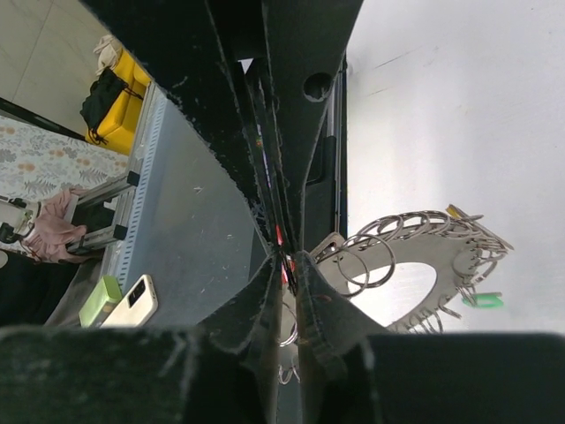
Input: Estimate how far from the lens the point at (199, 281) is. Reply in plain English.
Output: In this image, the depth of the point at (199, 281) is roughly 58.7 cm.
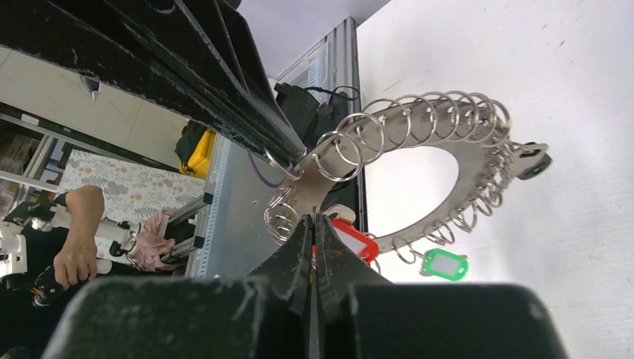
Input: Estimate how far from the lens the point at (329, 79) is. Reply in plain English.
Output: In this image, the depth of the point at (329, 79) is roughly 65.9 cm.
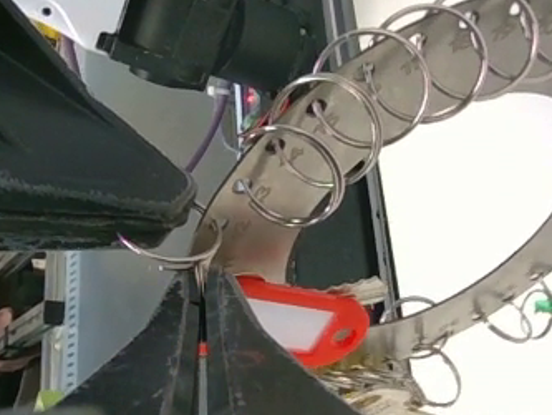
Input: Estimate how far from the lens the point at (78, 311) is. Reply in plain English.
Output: In this image, the depth of the point at (78, 311) is roughly 80.5 cm.
